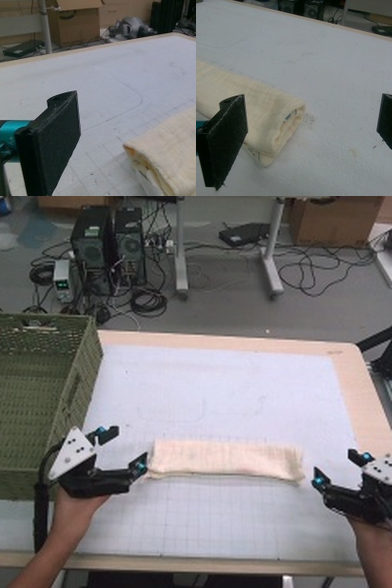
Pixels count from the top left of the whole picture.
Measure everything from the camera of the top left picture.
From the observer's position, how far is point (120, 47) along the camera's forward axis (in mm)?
496

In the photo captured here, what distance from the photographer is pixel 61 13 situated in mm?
2267

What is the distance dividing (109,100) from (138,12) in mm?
3242

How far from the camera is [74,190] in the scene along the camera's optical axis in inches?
7.21

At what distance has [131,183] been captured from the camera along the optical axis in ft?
0.604

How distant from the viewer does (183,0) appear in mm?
3333

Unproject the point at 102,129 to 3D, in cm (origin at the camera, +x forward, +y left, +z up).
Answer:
(24.7, -0.6, -3.7)

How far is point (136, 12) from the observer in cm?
315.7

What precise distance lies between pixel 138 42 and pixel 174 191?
445 millimetres

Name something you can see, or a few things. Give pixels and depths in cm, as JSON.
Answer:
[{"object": "towel", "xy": [193, 140], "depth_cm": 20.3}]

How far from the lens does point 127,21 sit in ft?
8.558

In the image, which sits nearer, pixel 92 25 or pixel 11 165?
pixel 11 165

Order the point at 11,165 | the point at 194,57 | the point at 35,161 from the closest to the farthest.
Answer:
1. the point at 35,161
2. the point at 11,165
3. the point at 194,57

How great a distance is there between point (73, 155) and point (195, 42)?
491 mm

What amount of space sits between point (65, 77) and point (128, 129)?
16.6cm

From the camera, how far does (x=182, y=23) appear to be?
130.58 inches

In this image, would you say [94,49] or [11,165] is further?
[94,49]

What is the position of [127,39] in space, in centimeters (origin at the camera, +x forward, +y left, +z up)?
(260.3, -37.1, 74.8)
